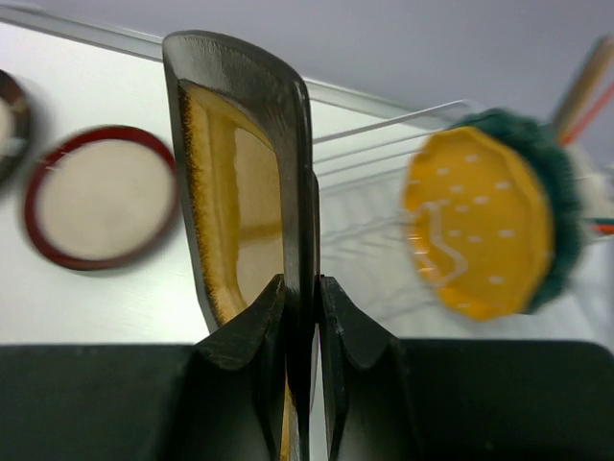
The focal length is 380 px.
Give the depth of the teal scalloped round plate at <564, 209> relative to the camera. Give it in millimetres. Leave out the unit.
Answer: 301
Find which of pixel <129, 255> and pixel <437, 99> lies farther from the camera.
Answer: pixel <437, 99>
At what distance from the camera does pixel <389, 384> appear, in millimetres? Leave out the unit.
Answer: 36
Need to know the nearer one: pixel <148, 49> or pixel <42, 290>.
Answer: pixel <42, 290>
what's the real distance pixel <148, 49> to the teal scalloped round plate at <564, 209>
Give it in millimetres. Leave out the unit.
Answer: 590
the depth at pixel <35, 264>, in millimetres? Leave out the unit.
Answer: 456
